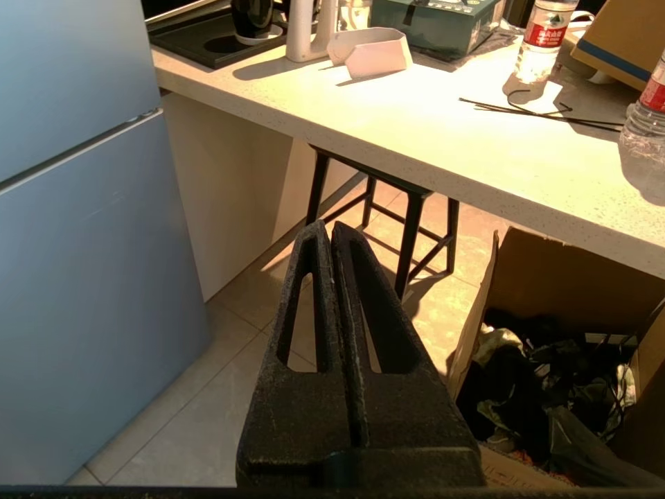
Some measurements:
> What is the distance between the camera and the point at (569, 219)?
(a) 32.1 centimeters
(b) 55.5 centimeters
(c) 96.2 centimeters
(b) 55.5 centimeters
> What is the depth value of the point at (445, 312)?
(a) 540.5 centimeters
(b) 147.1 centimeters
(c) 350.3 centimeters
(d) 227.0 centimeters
(b) 147.1 centimeters
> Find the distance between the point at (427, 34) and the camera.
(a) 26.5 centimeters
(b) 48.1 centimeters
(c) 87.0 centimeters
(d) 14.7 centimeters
(c) 87.0 centimeters
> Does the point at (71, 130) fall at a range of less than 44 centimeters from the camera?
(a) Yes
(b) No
(b) No
